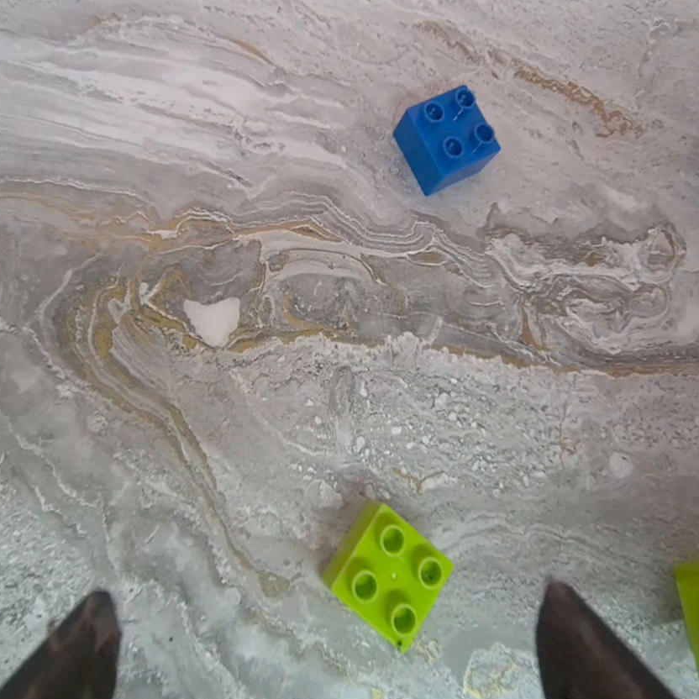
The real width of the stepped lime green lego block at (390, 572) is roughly thirty-six millimetres.
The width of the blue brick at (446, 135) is thirty-seven millimetres.
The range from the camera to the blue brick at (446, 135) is two hundred thirty-seven millimetres.
